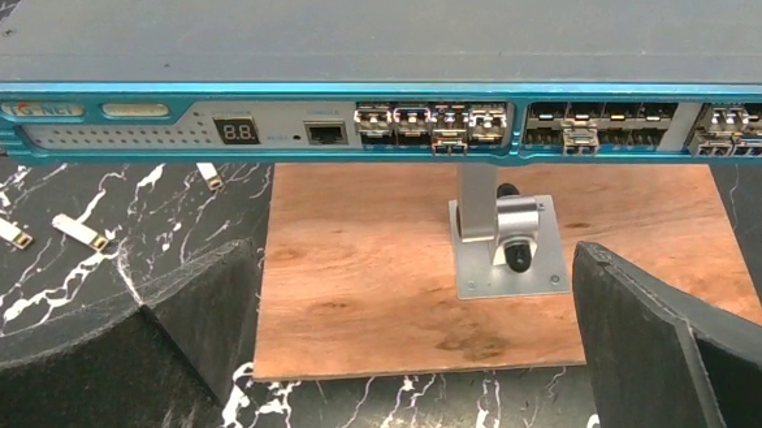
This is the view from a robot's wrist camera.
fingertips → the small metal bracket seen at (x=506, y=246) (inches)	12.9
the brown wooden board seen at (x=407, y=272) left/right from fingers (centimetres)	left 1.9
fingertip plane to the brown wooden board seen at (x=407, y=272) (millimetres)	183
